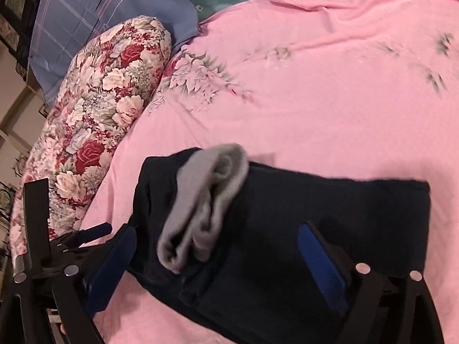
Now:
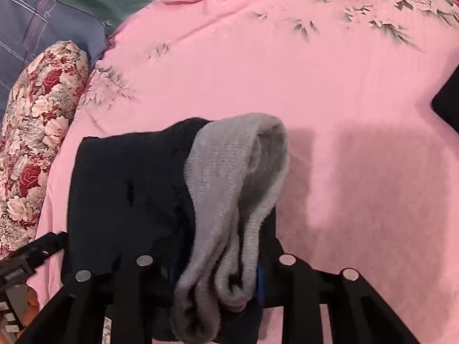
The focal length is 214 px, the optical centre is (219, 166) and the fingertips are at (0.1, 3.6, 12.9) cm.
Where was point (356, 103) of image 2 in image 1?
out of view
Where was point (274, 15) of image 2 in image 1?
[405, 55]
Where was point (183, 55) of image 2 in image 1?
[310, 66]
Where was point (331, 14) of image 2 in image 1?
[453, 72]
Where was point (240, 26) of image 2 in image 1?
[374, 56]
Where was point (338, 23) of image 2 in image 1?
out of view
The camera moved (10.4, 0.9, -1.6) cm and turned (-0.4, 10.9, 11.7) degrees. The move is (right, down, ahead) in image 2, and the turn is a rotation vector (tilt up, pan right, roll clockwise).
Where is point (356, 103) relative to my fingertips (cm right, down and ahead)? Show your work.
Match in image 1: out of view, so can't triangulate
Depth by eye ≈ 13.9 cm
Right of the camera ≈ 10.9 cm
Down from the camera ≈ -5.0 cm
From the fingertips = (right, down, depth) − fingertips = (10.9, -5.0, 13.9) − (0.1, 3.6, 12.9) = (10.8, -8.6, 1.0) cm
Between the fingers? no
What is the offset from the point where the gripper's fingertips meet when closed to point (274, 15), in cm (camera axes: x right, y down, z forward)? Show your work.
Match in image 1: (405, 55)
Lens distortion: too large to triangulate
Depth by eye ≈ 22.7 cm
Right of the camera ≈ 7.4 cm
Down from the camera ≈ -20.1 cm
From the fingertips = (right, down, depth) − fingertips = (7.4, -20.1, 22.7) − (0.1, 3.6, 12.9) = (7.3, -23.7, 9.8) cm
Between the fingers? no
